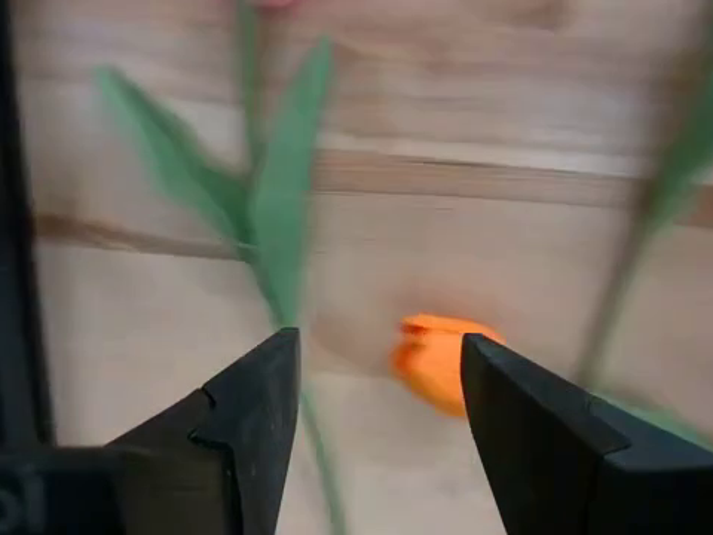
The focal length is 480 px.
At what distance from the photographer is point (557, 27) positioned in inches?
6.23

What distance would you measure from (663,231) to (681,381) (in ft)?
0.219

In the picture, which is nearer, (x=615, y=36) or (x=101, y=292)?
(x=615, y=36)

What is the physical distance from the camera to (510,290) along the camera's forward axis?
187 mm

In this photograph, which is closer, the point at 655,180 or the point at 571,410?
the point at 571,410

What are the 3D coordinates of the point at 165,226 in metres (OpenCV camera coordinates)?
(-0.071, -0.015, 0.177)

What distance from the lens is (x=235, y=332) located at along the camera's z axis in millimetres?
191

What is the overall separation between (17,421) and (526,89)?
227 millimetres

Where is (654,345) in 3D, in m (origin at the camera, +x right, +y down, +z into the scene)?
(0.120, 0.031, 0.195)

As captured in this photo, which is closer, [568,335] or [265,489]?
[265,489]

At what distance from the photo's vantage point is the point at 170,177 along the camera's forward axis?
6.75 inches

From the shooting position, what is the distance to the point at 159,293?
0.185 metres

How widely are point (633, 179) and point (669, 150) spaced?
0.015 metres

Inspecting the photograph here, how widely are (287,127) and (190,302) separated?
77 mm

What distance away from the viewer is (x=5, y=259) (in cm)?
16.2

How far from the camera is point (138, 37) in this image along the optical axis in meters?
0.157

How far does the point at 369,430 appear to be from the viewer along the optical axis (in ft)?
0.675

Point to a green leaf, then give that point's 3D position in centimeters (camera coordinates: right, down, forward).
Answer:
(281,193), at (-2.7, -2.6, 17.3)

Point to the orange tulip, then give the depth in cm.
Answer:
(437, 357), 17.8 cm
